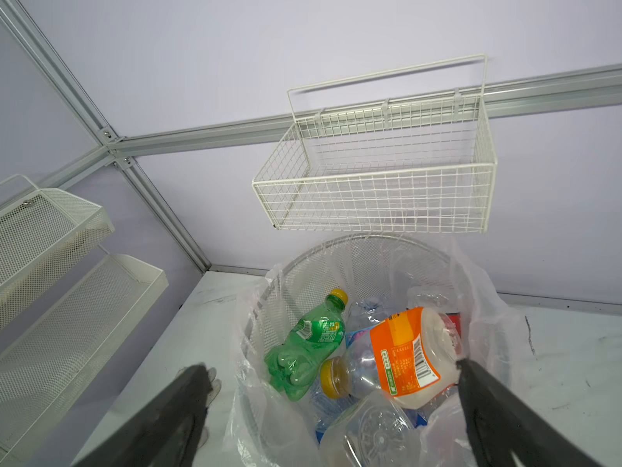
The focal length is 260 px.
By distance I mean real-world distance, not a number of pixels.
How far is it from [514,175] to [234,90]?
46.4cm

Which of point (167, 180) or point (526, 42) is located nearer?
point (526, 42)

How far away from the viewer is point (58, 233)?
0.55m

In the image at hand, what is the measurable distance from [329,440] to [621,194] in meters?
0.49

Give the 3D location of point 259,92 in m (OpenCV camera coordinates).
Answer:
(-0.081, -0.215, 0.425)

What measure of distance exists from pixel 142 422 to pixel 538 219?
1.788 ft

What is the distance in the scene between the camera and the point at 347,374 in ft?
1.01

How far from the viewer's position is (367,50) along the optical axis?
33.1cm

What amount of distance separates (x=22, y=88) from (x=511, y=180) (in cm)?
87.1

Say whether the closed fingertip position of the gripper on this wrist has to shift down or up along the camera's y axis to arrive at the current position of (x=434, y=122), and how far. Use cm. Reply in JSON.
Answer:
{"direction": "up", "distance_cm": 19.4}

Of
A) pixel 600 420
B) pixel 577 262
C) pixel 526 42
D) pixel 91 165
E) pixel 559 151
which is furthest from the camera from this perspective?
pixel 91 165

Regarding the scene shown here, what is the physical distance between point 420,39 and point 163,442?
1.302 ft

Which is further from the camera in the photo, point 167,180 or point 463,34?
point 167,180

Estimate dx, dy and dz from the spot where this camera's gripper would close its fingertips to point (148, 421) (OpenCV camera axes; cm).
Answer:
(-4.8, -0.2, -2.3)

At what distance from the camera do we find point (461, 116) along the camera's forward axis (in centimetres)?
33.6

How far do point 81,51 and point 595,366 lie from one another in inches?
40.45

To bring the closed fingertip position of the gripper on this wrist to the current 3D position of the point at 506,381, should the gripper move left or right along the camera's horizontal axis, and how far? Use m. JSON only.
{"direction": "right", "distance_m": 0.148}

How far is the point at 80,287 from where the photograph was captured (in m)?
0.58

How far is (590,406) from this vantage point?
37.3 centimetres

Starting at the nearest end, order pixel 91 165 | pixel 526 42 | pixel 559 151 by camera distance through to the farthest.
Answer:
1. pixel 526 42
2. pixel 559 151
3. pixel 91 165

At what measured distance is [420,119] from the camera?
1.159 feet

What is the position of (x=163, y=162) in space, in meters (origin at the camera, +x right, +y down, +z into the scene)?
(-0.341, -0.155, 0.634)

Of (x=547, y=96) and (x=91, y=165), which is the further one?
(x=91, y=165)

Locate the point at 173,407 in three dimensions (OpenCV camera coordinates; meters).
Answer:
(-0.039, 0.047, 0.080)

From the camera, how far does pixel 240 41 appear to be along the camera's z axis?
38.2 centimetres

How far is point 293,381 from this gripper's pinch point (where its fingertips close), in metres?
0.22

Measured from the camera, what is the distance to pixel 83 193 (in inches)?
23.79
